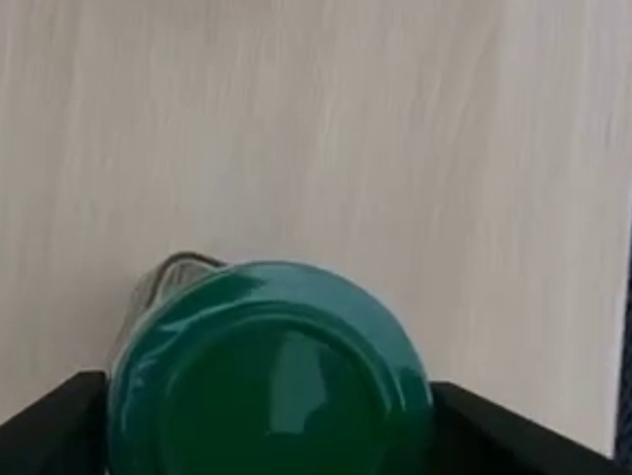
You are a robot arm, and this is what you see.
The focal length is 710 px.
[INFO] the surface at (541, 454) distance to camera: 0.083 m
[INFO] the surface at (587, 259) depth from viewpoint: 0.232 m
[INFO] depth to the surface at (414, 33): 0.224 m
